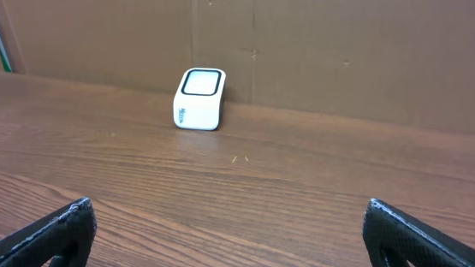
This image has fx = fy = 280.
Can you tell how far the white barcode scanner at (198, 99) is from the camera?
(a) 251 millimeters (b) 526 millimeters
b
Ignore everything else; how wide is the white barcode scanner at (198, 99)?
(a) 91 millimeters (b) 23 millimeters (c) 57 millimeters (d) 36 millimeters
a
